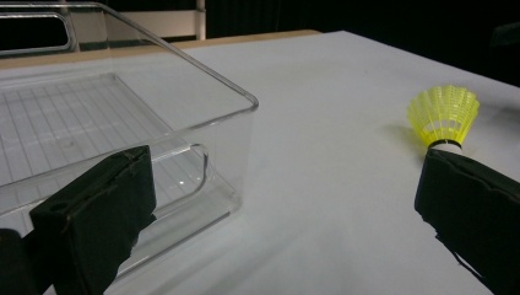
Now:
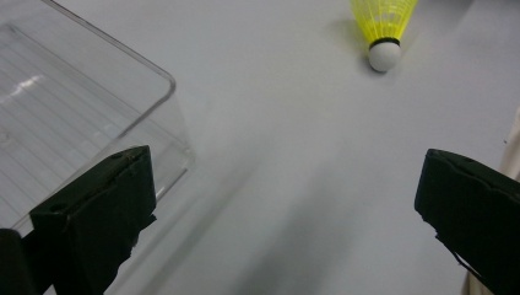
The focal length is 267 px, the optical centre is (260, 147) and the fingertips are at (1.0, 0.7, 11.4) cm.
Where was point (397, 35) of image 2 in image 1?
[459, 139]
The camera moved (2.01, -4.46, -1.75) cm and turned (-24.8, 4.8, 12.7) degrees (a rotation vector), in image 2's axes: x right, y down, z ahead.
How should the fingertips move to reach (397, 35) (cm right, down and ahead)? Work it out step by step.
Match in image 1: (459, 139)
Lens distortion: small
Without the rotation = (459, 139) rotated by (24.8, -4.8, -12.7) degrees = (432, -29)
Shift in y = -29 - 35 = -64 px
Pixels from centre = -29 - 147 = -176 px
Depth = (focal length * move down - pixels from centre * move ahead) / shift = (267 * (-4.46) - (-176) * (-1.75)) / (-64) = (-1190.82 - 308) / (-64) = -1498.82 / (-64) = 23.4 cm
Right of the camera ≈ 12.2 cm
Down from the camera ≈ -10.0 cm
Offset = (right, down, depth) - fingertips = (12.2, -10.0, 23.4) - (1.0, 0.7, 11.4) = (11.2, -10.7, 12.0) cm
If I closed now, would that point be between the fingertips? no
